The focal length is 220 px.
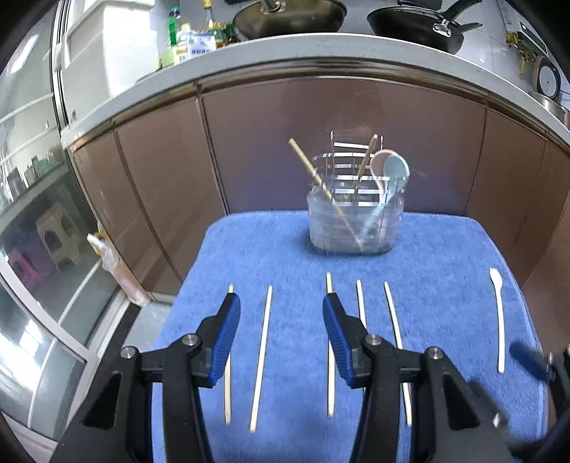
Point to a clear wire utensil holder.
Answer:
(356,221)

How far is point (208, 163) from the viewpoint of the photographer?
1.357 feet

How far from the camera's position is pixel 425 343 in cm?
20.3

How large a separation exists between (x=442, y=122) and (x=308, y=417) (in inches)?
19.48

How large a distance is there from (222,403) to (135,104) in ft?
1.817

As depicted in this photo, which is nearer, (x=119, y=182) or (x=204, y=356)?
(x=204, y=356)

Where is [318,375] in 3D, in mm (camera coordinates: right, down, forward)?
(39, 147, 202)

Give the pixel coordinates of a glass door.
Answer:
(36, 213)

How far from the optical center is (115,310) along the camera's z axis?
82.7 centimetres

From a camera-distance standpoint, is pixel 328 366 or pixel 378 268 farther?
pixel 378 268

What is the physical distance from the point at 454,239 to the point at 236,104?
476 millimetres

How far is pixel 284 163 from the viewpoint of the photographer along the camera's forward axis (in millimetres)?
397

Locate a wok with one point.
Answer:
(288, 15)

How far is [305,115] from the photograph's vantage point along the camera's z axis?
0.332 meters

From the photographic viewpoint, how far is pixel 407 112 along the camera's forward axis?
0.290 m

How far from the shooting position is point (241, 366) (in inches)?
8.64

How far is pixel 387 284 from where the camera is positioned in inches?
11.11

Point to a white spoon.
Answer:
(499, 320)

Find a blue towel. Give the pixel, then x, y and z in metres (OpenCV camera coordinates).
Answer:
(285, 256), at (0.005, 0.027, 0.353)

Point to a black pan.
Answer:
(420,25)

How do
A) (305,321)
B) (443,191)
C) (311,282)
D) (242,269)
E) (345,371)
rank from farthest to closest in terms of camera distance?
1. (443,191)
2. (242,269)
3. (311,282)
4. (305,321)
5. (345,371)

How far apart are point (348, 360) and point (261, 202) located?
1.369 ft

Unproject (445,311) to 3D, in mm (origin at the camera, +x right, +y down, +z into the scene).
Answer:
(225, 98, 227)
